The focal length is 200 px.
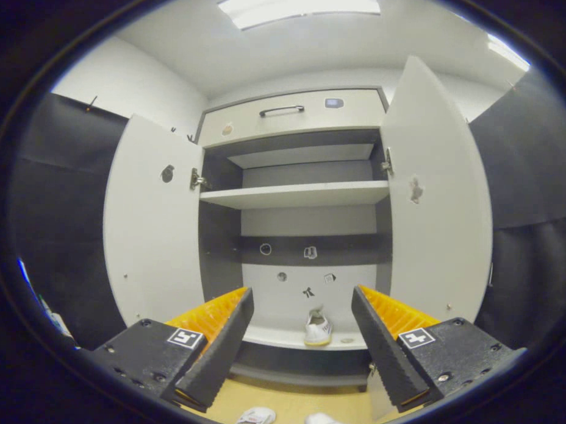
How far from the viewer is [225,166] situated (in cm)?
60.7

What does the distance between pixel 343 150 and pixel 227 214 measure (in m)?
0.434

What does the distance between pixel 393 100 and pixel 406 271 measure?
34.3cm

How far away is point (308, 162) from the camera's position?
66.1cm

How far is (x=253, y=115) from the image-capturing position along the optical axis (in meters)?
0.453

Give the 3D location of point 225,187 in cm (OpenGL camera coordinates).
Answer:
(-18.6, 8.8, -61.3)

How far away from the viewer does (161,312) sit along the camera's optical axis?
0.309 meters

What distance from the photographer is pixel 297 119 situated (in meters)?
0.416

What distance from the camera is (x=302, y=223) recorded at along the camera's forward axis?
67.4 cm

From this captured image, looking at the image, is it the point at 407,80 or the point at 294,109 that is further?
the point at 294,109

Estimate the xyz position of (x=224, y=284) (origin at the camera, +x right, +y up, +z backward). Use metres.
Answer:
(-0.195, -0.268, -0.581)

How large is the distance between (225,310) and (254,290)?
642 millimetres

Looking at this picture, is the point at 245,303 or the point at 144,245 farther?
the point at 144,245

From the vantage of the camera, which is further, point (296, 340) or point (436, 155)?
point (296, 340)

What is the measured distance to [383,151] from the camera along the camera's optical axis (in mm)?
399

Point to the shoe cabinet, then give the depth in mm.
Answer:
(299,194), 434 mm

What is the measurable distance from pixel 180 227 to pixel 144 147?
223 millimetres

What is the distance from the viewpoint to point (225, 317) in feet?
0.332
